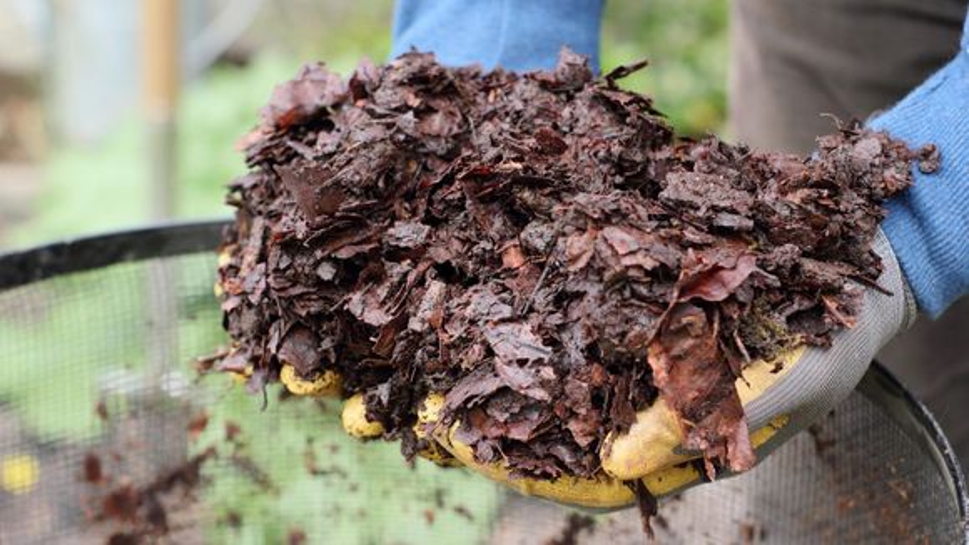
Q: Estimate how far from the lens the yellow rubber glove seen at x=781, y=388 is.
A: 0.650m.
